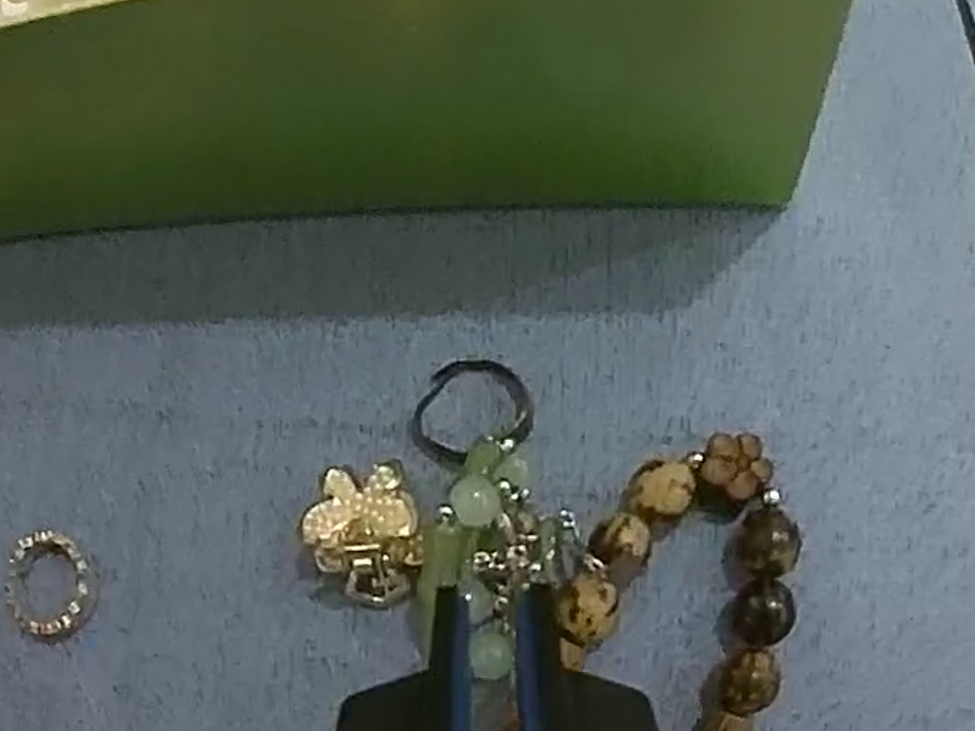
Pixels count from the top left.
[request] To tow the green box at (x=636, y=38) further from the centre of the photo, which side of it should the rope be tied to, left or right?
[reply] right
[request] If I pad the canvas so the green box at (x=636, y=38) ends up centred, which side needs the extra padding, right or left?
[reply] right
